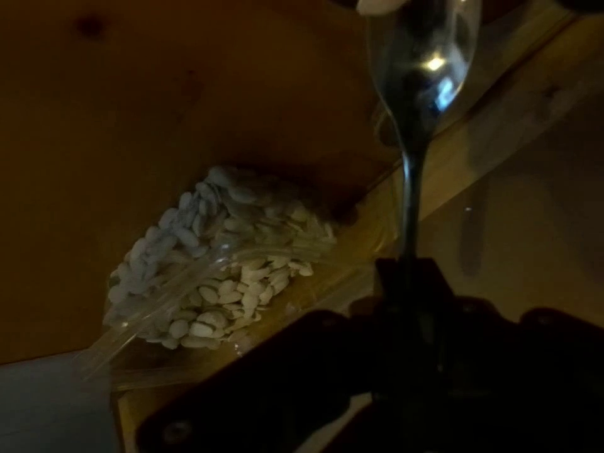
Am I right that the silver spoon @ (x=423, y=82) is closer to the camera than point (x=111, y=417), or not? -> yes
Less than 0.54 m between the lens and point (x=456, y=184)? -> yes
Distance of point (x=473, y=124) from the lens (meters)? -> ~0.266 m
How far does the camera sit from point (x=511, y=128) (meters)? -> ~0.250 m
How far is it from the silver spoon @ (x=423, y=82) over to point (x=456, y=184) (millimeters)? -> ~148 mm
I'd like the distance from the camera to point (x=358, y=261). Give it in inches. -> ~12.5 in
